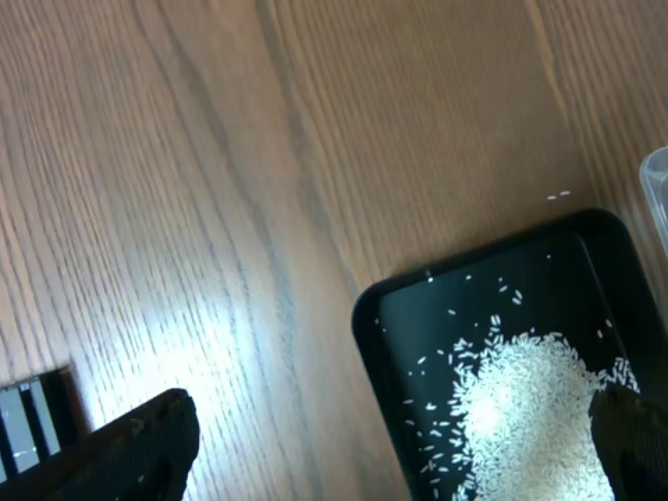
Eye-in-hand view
Is 20 centimeters more than the distance from the fingertips to the black tray @ <569, 262>?
No
